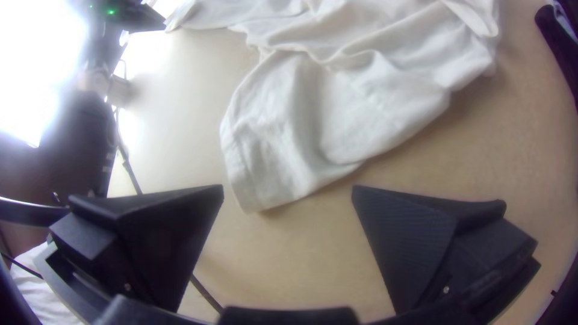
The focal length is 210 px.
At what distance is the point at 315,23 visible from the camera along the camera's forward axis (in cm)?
22.0

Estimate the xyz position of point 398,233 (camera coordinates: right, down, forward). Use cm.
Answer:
(4.1, 3.6, 6.4)

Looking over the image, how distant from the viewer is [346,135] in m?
0.179

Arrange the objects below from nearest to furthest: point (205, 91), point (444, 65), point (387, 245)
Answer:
point (387, 245) < point (444, 65) < point (205, 91)

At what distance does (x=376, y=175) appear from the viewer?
0.550ft

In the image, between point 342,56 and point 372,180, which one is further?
point 342,56

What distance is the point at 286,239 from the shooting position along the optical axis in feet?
0.614

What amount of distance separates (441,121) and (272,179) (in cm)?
17.1

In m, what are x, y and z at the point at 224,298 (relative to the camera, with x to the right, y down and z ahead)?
(-0.084, 0.209, 0.199)

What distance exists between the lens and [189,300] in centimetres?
22.0

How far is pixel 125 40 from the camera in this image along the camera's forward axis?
0.554 meters

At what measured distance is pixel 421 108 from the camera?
0.140 m

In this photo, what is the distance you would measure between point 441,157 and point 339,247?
0.123 metres

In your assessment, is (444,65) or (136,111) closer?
(444,65)

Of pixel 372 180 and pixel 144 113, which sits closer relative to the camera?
pixel 372 180

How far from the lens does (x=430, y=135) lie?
153mm

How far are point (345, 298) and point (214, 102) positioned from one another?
27.6 cm

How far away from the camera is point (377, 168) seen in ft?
0.553

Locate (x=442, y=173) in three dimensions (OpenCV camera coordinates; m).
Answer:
(0.135, 0.031, 0.143)

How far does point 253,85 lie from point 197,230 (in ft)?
0.581

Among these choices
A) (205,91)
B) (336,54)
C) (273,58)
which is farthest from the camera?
(205,91)

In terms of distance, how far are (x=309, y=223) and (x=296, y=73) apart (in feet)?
0.506

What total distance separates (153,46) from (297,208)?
0.492 metres
